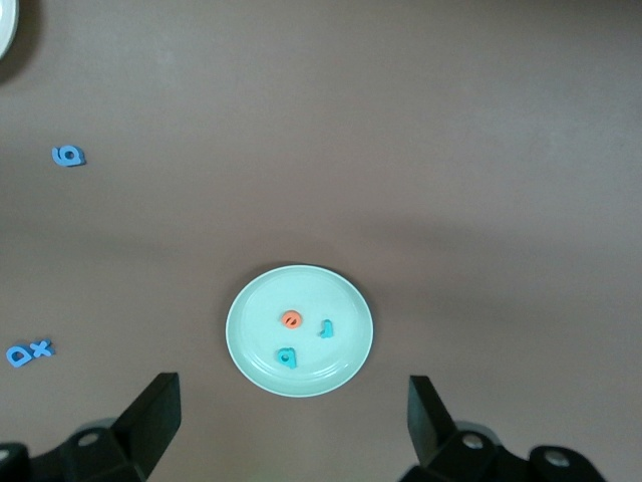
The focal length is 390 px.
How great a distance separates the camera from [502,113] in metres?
0.478

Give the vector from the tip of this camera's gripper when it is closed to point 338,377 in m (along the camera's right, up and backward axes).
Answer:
(0.032, -0.132, -0.388)

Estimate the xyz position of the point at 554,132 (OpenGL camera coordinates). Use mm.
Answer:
(291, 139, -485)

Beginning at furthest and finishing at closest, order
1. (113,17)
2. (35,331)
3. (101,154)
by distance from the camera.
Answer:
1. (35,331)
2. (101,154)
3. (113,17)

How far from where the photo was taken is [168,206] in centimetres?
50.1

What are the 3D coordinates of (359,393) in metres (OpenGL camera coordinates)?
(0.054, -0.225, -0.580)

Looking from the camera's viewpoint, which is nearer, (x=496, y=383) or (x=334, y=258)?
(x=334, y=258)

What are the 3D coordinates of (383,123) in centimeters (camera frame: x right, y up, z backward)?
(7.4, 14.7, -47.9)

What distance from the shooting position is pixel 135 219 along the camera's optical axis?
0.505m

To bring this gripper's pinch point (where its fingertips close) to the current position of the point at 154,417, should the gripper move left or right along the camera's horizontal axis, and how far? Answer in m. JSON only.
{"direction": "left", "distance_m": 0.045}

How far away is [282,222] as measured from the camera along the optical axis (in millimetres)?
509

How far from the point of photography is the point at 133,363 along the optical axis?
56.1cm

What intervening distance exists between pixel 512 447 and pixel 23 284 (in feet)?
2.503

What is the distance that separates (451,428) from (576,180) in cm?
50.3

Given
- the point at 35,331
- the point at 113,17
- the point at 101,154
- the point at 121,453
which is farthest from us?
the point at 35,331

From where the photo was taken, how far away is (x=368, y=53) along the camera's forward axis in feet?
1.501

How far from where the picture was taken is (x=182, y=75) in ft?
1.507

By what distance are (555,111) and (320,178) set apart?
0.996 feet

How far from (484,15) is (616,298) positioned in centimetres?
42.6

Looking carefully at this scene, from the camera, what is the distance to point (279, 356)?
0.549 m

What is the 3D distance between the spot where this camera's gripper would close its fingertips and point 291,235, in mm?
358

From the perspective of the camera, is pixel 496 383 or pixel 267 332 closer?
pixel 267 332

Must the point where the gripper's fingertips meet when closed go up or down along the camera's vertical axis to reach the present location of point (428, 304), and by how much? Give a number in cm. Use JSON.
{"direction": "down", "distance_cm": 2.7}

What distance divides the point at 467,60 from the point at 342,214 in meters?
0.238

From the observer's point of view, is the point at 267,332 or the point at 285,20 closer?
the point at 285,20

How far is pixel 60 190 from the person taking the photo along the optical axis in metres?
0.492

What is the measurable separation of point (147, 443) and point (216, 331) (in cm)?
44.3
